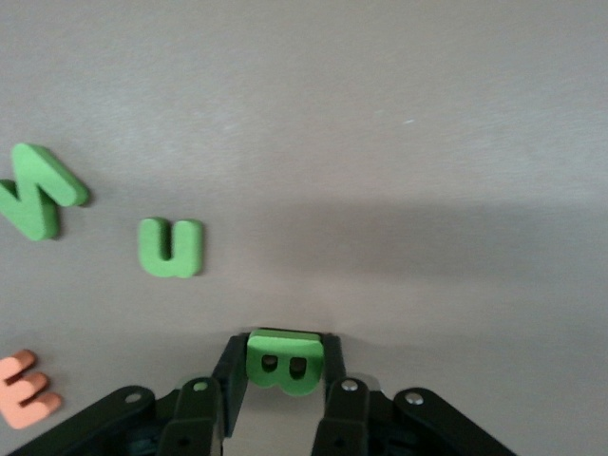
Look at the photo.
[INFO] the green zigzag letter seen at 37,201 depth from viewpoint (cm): 14.9
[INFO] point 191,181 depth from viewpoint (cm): 15.3
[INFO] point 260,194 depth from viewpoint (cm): 15.3
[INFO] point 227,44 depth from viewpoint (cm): 14.5
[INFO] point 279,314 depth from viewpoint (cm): 16.0
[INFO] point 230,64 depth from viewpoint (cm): 14.6
